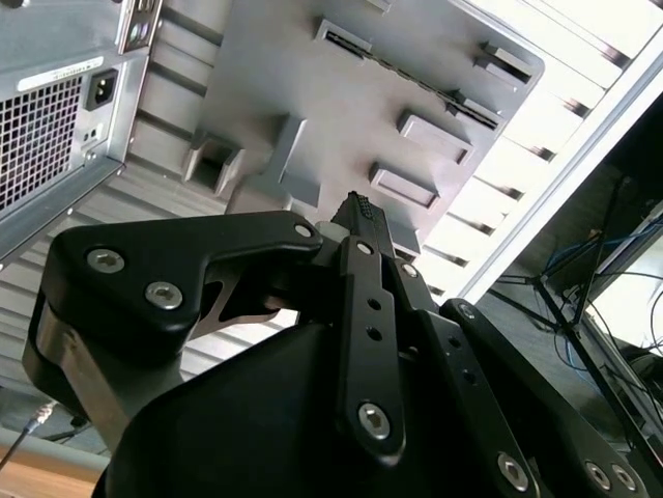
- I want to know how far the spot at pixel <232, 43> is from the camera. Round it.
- Roughly 0.29 m.
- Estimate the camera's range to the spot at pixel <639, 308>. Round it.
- Depth: 1.26 m.
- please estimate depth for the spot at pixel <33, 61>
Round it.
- Somewhere near 0.18 m.
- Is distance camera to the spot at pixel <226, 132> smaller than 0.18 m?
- No.
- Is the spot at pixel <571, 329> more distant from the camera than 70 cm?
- Yes.
